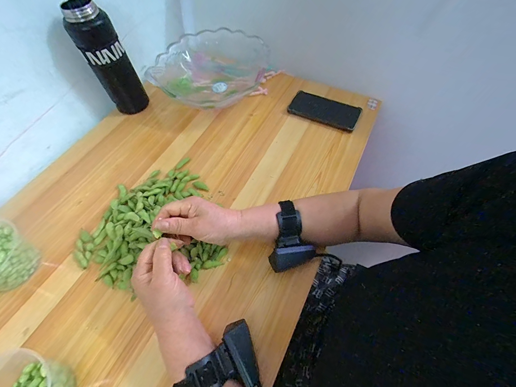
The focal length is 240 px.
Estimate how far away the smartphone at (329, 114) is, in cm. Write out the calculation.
Edge pixels: (290, 101), (357, 121)
Real span across the view ~ 16.1 cm
Span in pixels = sqrt((357 - 290)**2 + (121 - 101)**2) = 70 px
Distance = focal length * real span / span in pixels = 240 * 16.1 / 70 = 55.2 cm
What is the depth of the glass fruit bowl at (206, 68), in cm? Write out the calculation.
Edge pixels: (143, 73), (266, 73)
Real span across the view ~ 30.5 cm
Span in pixels = 266 - 143 = 123 px
Distance = focal length * real span / span in pixels = 240 * 30.5 / 123 = 59.5 cm
